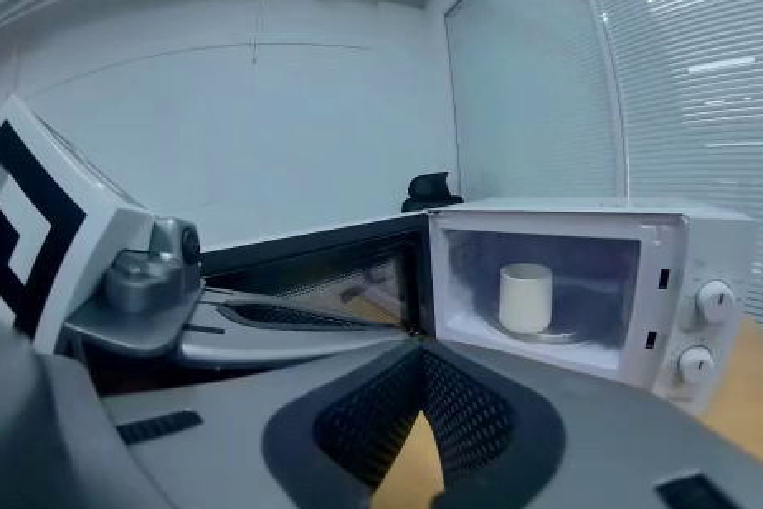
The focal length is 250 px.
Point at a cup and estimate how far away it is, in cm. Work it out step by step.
Pixel: (526, 298)
Endpoints: (498, 297), (550, 300)
Size in the image = √((550 − 498)² + (300 − 297)²) = 52 px
Actual size ≈ 8.2 cm
Depth = focal length × actual size / size in the image = 250 × 8.2 / 52 = 39.4 cm
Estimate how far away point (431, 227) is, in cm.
41.1
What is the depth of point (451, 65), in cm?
172.7
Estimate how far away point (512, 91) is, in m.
1.27
